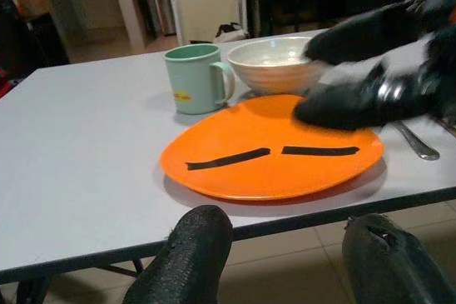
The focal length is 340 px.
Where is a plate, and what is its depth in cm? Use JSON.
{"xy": [263, 159], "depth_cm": 36.8}
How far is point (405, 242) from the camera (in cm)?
7.5
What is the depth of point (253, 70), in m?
0.453
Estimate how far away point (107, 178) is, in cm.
37.9
